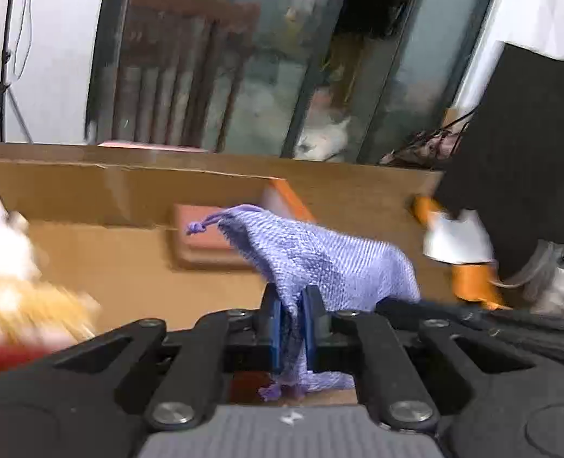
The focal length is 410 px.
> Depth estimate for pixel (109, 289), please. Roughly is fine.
It's roughly 336 millimeters from the lens.
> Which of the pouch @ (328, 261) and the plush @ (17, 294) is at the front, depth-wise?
The nearer one is the pouch.
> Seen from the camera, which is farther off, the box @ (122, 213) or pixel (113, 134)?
Pixel (113, 134), I'd say.
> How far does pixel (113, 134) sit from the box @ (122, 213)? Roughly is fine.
My estimate is 819 millimeters.
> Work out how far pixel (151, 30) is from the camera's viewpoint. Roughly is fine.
It's roughly 1420 millimeters from the lens.
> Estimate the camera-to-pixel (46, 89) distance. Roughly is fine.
Somewhere near 1505 millimeters.
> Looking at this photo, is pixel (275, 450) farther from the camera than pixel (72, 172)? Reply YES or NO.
NO
